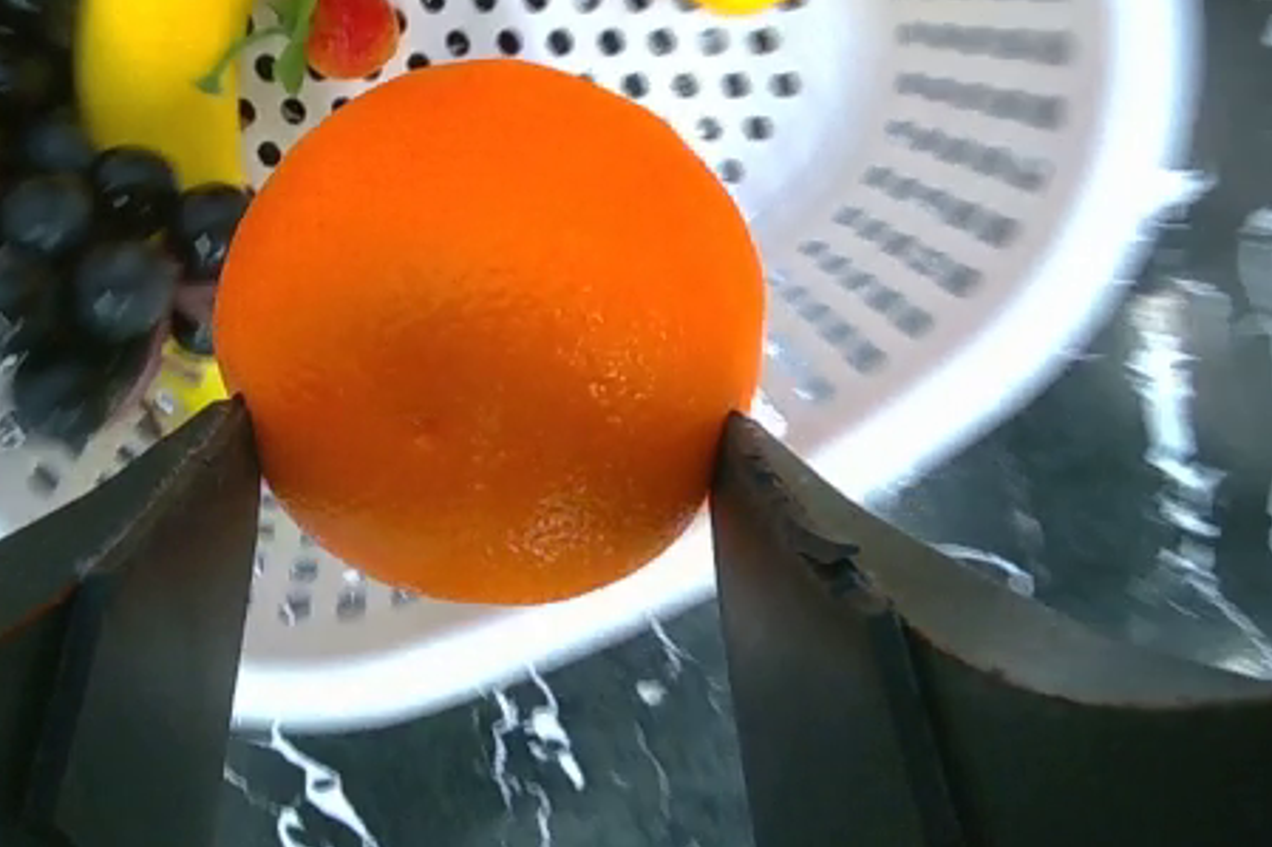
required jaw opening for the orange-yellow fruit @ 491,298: 66 millimeters
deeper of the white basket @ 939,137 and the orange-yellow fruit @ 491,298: the white basket
